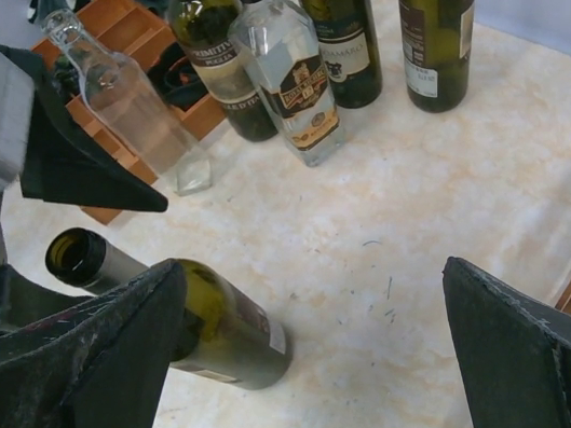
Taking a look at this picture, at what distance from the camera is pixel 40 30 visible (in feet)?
2.889

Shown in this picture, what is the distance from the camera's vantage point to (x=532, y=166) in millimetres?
493

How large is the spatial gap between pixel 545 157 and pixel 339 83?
0.251m

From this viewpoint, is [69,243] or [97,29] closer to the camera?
[69,243]

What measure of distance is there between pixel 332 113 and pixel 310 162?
7.1cm

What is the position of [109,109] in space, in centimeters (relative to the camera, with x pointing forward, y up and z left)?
(47.1, 10.3, 17.1)

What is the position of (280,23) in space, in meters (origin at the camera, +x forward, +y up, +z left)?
(0.409, 0.168, 0.004)

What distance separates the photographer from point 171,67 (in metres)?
0.634

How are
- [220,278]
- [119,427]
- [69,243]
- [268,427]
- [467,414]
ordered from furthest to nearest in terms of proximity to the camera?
[268,427]
[467,414]
[220,278]
[69,243]
[119,427]

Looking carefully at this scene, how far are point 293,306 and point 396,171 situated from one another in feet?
0.642

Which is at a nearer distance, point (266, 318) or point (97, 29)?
point (266, 318)

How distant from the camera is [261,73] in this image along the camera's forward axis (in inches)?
17.30

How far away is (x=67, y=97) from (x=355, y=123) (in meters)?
0.414

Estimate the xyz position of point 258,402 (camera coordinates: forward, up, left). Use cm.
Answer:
(47.0, -18.7, 2.5)

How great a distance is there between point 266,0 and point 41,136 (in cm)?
25.1

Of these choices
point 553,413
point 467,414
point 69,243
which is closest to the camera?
point 553,413

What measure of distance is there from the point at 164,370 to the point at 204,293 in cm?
19.0

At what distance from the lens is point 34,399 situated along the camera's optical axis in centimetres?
7.4

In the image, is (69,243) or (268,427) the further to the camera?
(268,427)

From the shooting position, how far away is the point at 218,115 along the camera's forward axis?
0.642m

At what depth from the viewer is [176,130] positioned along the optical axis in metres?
0.536

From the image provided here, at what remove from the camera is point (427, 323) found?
1.490ft

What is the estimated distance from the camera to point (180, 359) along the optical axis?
12.32 inches
